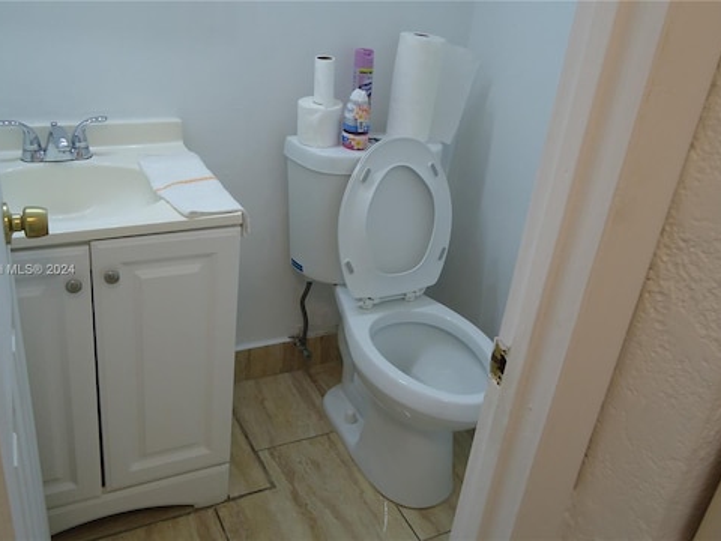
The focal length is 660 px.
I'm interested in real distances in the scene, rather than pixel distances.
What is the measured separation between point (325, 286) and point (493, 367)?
143 centimetres

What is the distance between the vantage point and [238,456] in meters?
1.87

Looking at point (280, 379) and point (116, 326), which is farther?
point (280, 379)

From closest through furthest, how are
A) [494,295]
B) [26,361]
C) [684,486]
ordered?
1. [684,486]
2. [26,361]
3. [494,295]

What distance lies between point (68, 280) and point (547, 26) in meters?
1.30

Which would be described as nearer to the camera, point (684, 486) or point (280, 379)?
point (684, 486)

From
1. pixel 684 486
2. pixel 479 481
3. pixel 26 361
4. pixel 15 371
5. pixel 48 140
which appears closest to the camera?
pixel 684 486

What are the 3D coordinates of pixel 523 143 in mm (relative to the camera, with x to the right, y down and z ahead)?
(448, -349, 1814)

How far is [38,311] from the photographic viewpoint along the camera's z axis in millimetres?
1270

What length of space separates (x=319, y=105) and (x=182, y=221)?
1.84 feet

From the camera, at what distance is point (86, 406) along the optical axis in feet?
4.65

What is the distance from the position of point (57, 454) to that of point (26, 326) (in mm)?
337

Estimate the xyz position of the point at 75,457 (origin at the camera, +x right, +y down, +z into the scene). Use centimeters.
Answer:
(-63, 41, 146)

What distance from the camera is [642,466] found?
650mm

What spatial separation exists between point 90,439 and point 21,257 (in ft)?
1.54

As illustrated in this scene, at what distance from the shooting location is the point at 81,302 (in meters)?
1.30

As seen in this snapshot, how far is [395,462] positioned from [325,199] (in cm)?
72

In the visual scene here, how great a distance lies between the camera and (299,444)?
76.2 inches

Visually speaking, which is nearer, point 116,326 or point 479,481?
point 479,481

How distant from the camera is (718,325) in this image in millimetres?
559

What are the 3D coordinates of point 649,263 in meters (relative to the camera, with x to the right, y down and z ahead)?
(0.27, -0.01, 0.61)

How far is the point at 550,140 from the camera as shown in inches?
24.8

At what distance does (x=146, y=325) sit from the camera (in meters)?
1.39
